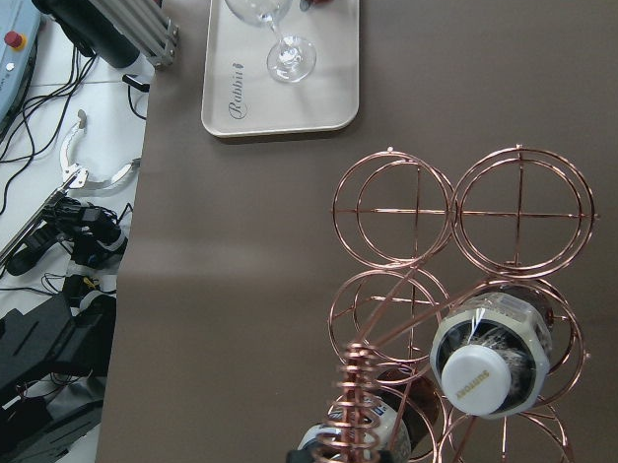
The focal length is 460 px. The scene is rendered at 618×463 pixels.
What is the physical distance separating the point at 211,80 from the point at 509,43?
399mm

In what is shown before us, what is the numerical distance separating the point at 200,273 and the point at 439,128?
35.6 cm

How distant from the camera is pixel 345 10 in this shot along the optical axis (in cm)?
63.5

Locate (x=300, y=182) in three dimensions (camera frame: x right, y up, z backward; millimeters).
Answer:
(-12, 64, -596)

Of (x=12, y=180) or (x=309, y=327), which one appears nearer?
(x=309, y=327)

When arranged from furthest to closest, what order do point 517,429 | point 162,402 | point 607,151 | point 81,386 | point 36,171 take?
point 36,171
point 81,386
point 162,402
point 607,151
point 517,429

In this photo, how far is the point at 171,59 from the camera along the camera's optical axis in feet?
2.212

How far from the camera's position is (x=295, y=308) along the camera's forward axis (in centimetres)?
56.3

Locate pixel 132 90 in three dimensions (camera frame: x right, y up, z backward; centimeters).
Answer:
(-31.5, 25.3, -81.8)

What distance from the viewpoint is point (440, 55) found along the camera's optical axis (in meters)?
0.592

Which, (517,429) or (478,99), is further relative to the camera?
(478,99)

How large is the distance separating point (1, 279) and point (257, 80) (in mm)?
565

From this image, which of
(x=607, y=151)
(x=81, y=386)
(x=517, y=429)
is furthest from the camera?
(x=81, y=386)

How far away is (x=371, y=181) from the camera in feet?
1.888

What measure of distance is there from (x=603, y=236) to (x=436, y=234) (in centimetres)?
17.8

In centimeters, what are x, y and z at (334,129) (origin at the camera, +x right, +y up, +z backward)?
(3.3, 13.3, -59.7)

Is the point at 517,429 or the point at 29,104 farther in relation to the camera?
the point at 29,104

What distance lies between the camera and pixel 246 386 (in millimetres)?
556

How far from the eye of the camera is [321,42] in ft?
2.074

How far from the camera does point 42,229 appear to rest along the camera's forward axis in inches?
27.20

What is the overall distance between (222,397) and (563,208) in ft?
1.501

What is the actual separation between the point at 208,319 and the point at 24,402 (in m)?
0.335

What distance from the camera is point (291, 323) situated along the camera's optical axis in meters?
0.560
